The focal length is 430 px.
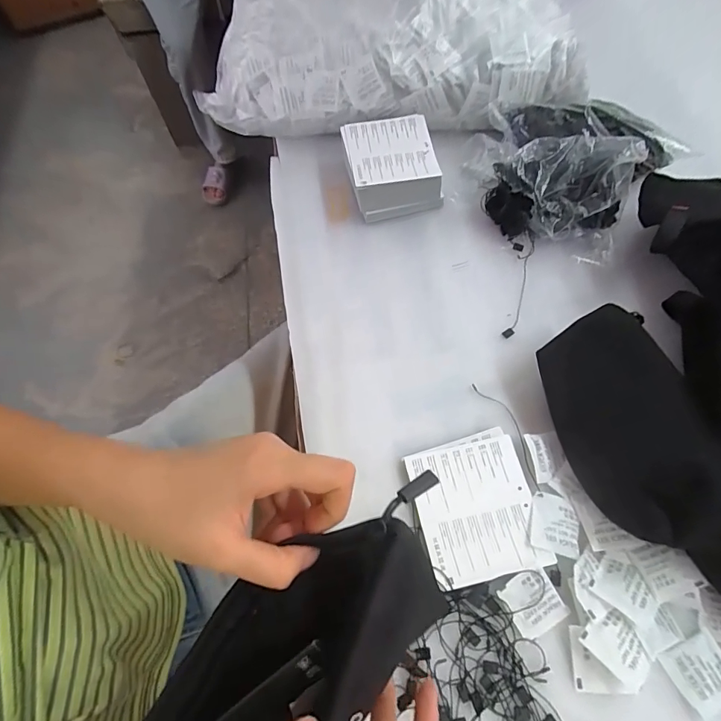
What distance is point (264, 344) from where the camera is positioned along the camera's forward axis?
1.713 ft

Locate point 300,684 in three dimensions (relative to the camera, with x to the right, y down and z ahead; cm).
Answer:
(-3.0, 16.0, 21.2)

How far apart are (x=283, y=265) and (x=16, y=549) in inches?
13.01

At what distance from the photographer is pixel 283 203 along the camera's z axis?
1.628 feet

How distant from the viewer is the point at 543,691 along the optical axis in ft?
0.947

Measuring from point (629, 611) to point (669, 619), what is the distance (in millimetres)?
34

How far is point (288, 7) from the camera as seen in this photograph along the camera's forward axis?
0.537m

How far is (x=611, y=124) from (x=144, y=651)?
2.074ft

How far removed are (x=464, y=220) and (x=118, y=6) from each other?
1375 mm

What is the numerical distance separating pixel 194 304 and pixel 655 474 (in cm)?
135.0

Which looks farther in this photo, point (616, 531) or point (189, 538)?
point (616, 531)

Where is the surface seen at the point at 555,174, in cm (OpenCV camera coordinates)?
(18.6, -17.7, 41.2)

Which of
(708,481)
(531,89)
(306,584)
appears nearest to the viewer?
(306,584)

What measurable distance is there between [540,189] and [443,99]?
17.1 centimetres

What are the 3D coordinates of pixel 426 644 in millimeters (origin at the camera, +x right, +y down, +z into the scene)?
(46, 199, 301)

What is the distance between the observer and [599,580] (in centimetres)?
30.8

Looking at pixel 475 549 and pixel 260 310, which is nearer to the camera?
pixel 475 549

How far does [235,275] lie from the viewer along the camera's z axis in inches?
58.82

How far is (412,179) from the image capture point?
1.447 feet

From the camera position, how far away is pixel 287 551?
216 mm

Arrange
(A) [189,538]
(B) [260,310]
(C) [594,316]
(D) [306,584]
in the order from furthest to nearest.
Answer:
(B) [260,310], (C) [594,316], (D) [306,584], (A) [189,538]

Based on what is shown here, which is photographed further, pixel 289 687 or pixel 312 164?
pixel 312 164

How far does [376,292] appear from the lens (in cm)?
45.7
